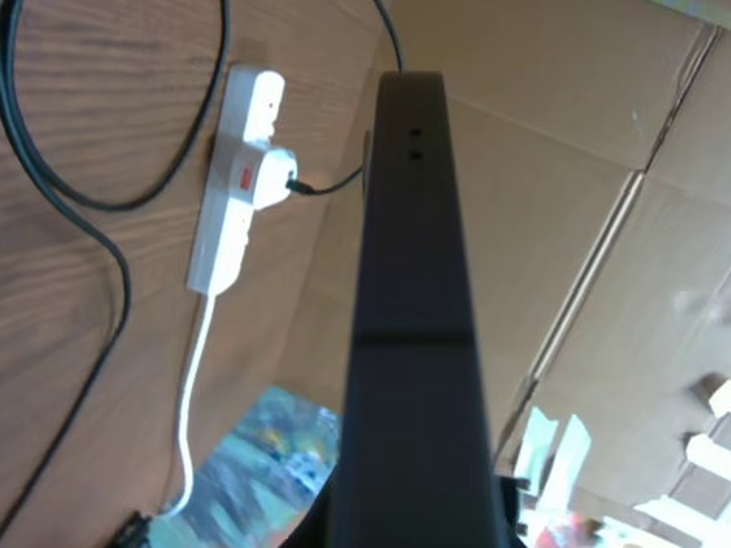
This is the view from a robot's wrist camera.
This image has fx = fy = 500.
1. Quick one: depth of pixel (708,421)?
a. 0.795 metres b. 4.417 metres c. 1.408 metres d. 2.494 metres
a.
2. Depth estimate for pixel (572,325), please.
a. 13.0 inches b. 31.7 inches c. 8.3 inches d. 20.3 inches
b.
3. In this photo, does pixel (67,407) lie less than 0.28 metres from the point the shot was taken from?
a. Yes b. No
b.
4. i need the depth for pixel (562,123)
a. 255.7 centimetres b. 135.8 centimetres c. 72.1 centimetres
c.
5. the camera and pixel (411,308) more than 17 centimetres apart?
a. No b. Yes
a.
